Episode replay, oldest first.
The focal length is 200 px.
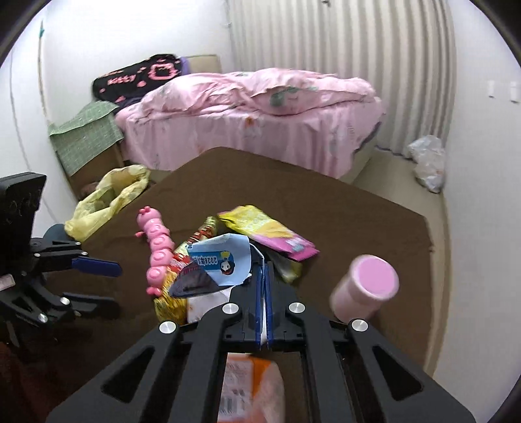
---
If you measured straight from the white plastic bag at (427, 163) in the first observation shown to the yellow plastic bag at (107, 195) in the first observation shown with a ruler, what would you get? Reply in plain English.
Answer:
A straight line from the white plastic bag at (427, 163) in the first observation shown to the yellow plastic bag at (107, 195) in the first observation shown would be 1903 millimeters long.
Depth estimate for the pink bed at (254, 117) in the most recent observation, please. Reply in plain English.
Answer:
The estimated depth of the pink bed at (254, 117) in the most recent observation from the camera is 518 millimeters.
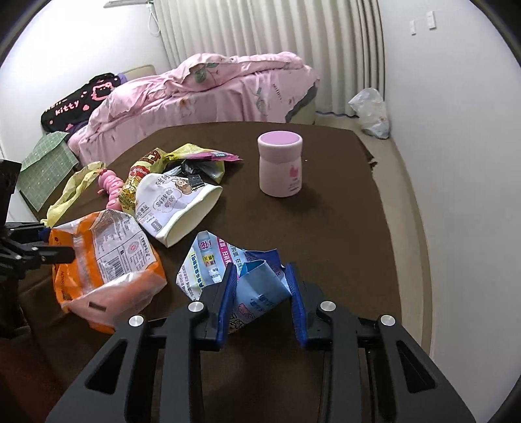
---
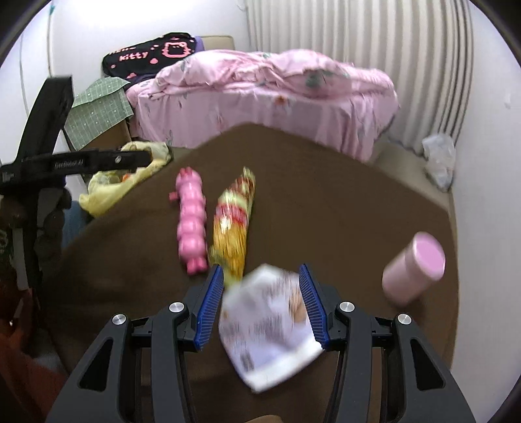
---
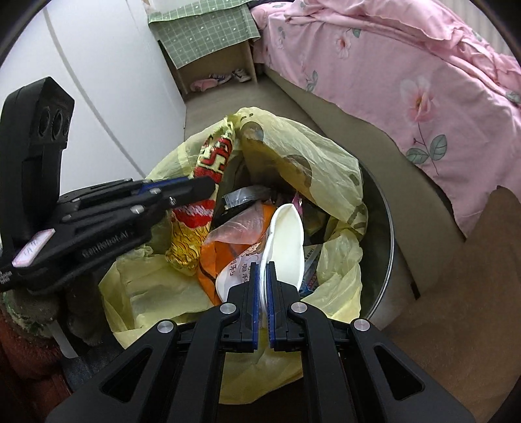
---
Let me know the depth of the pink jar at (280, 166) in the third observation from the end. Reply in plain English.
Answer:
By my estimate, the pink jar at (280, 166) in the third observation from the end is 208 millimeters from the camera.
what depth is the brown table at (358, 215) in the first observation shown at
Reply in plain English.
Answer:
The camera is separated from the brown table at (358, 215) in the first observation shown by 320 millimeters.
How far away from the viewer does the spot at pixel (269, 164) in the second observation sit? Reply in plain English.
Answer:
By my estimate, the spot at pixel (269, 164) in the second observation is 211 millimeters from the camera.
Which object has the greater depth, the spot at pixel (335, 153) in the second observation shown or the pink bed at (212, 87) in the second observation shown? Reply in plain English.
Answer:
Of the spot at pixel (335, 153) in the second observation shown and the pink bed at (212, 87) in the second observation shown, the more remote from the camera is the pink bed at (212, 87) in the second observation shown.
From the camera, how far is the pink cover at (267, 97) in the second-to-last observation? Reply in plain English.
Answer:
In camera coordinates, the pink cover at (267, 97) in the second-to-last observation has a depth of 512 millimeters.
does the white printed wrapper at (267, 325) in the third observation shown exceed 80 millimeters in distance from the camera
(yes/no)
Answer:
yes
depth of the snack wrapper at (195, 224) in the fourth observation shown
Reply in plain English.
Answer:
The image puts the snack wrapper at (195, 224) in the fourth observation shown at a depth of 151 millimeters.
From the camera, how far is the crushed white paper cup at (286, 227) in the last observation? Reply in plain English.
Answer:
The crushed white paper cup at (286, 227) in the last observation is at a depth of 151 millimeters.
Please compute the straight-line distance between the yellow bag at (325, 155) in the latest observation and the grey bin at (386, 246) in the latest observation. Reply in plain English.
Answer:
A string stretched from the yellow bag at (325, 155) in the latest observation to the grey bin at (386, 246) in the latest observation would measure 85 millimeters.
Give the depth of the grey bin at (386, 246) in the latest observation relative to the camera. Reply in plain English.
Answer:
Looking through the camera, the grey bin at (386, 246) in the latest observation is about 112 millimeters away.
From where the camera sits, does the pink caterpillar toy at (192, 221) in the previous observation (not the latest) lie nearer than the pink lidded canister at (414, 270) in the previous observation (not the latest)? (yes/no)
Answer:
no
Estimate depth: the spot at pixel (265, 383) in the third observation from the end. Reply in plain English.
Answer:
From the lens, the spot at pixel (265, 383) in the third observation from the end is about 99 millimeters away.
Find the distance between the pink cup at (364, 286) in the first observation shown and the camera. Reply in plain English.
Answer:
The distance from the camera to the pink cup at (364, 286) in the first observation shown comes out to 153 millimeters.
